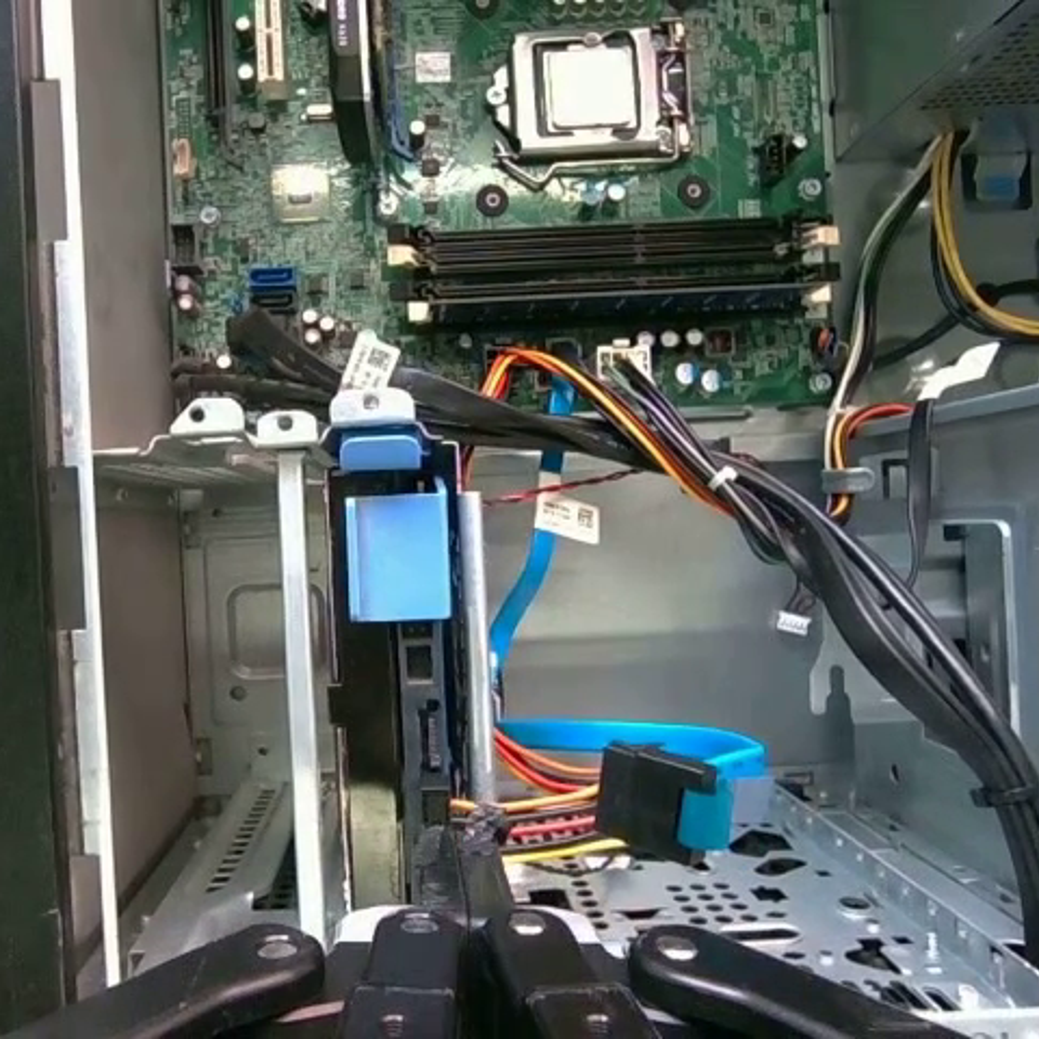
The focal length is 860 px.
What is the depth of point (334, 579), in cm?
18.2
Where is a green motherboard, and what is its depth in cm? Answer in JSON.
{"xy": [267, 193], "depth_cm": 31.6}
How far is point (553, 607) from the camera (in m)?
0.336
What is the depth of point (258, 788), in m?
0.314
